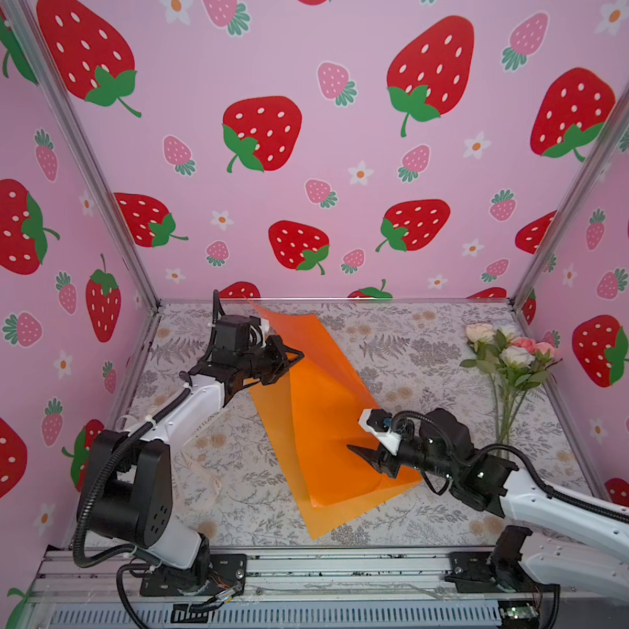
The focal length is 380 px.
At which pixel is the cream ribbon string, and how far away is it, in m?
(219, 483), 0.861 m
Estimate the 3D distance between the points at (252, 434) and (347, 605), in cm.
41.1
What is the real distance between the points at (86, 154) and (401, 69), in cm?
72.1
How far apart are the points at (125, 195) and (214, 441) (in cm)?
67.5
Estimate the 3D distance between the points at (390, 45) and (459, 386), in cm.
80.6
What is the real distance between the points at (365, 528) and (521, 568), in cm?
29.9
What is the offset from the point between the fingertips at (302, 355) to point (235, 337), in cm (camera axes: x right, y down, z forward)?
-11.6, -3.9, -17.1
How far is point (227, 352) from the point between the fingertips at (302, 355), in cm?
21.6
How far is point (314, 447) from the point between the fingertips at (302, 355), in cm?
23.1
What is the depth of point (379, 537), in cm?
80.4
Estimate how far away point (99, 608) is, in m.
0.72
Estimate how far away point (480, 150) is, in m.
0.92
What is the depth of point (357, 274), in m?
1.21
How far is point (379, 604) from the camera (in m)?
0.73
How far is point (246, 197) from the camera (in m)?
1.01
